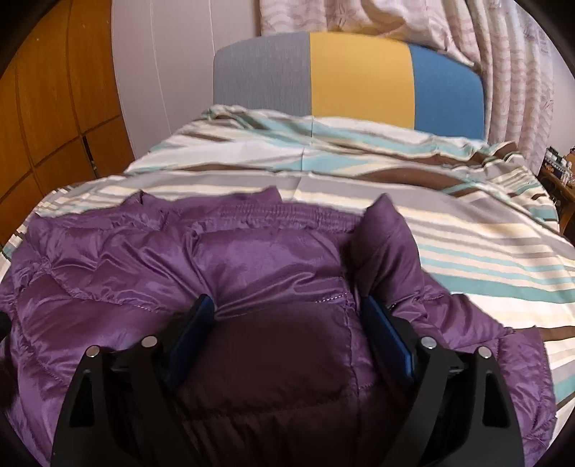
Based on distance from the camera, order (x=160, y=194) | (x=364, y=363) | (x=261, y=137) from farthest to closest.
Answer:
(x=261, y=137) > (x=160, y=194) > (x=364, y=363)

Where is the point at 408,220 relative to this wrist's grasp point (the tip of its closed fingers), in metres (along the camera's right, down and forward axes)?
(0.123, -0.057, 0.073)

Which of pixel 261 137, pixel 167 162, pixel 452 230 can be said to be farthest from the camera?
pixel 261 137

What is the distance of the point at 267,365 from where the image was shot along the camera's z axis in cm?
8.3

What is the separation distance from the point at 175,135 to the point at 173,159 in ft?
0.730

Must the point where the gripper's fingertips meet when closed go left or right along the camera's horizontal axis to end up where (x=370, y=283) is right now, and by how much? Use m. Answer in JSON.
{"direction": "right", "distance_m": 0.043}

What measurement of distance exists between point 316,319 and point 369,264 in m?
0.041

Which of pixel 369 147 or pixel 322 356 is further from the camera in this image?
pixel 369 147

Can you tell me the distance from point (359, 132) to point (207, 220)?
0.651 metres

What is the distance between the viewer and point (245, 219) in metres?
0.136

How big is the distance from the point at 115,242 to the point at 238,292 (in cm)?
9.9

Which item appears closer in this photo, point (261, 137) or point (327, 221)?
point (327, 221)

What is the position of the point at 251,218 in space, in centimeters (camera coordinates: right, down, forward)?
(-2.2, -1.4, 13.6)

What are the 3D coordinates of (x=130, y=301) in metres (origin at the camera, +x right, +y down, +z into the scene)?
(-0.096, 0.037, 0.108)

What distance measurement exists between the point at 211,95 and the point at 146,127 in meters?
0.567

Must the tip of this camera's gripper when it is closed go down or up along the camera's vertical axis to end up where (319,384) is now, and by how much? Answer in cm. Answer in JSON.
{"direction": "down", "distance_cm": 2.1}

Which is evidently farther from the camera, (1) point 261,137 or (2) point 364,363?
(1) point 261,137

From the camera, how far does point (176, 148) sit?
0.472 metres

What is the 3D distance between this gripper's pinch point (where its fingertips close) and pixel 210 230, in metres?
0.065

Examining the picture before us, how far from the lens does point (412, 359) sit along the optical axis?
2.41 inches

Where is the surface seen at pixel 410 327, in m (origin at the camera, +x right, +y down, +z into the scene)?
(0.052, 0.037, 0.078)

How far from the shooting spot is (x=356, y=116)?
0.641 m

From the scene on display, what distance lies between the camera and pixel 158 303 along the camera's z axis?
0.113 m

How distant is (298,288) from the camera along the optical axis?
11.3 cm

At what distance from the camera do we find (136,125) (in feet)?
3.647

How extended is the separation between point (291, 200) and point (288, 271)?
0.129 meters

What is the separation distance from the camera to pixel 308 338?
93mm
